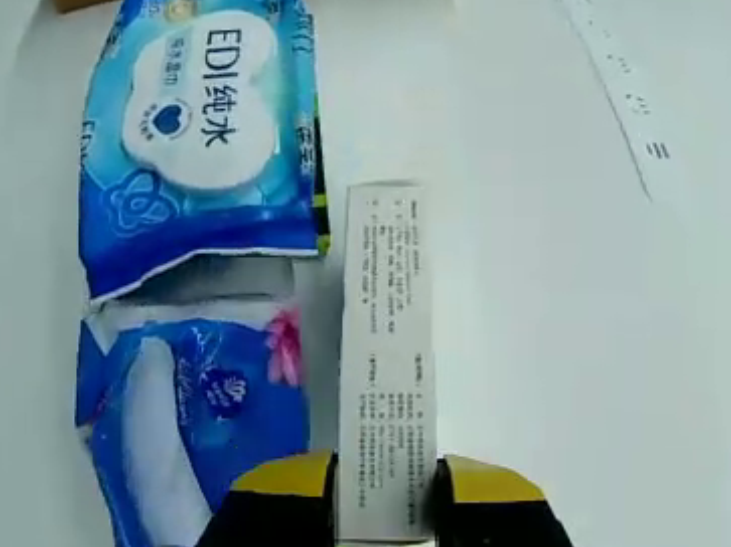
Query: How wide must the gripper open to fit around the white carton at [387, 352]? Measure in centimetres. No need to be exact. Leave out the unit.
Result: 3
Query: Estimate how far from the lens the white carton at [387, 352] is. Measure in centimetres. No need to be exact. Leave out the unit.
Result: 13
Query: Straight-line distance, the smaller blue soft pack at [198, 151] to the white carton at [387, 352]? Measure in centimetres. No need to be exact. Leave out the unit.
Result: 12
